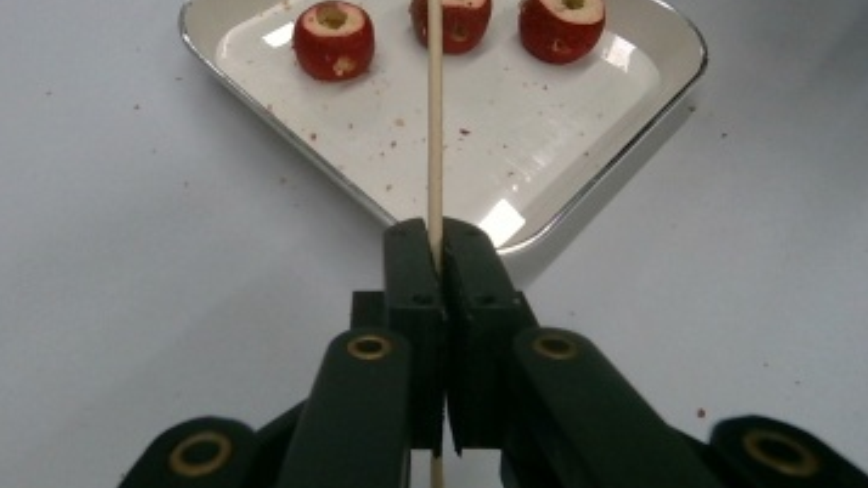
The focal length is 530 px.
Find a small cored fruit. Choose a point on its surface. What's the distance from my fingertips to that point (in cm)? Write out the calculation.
Where the fingertips would meet: at (422, 268), depth: about 11.4 cm
Small cored fruit: at (336, 44), depth: about 17.7 cm
Forward = object depth - fingertip depth = 17.7 - 11.4 = 6.3 cm
Right of the fingertips: about -2.3 cm
Down from the fingertips: about -7.1 cm
Distance = sqrt(forward^2 + right^2 + down^2) = sqrt(6.3^2 + (-2.3)^2 + (-7.1)^2) = 9.8 cm
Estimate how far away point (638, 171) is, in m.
0.181
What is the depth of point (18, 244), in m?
0.153
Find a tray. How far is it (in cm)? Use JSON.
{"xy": [545, 122], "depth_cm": 18.7}
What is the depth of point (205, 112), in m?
0.184
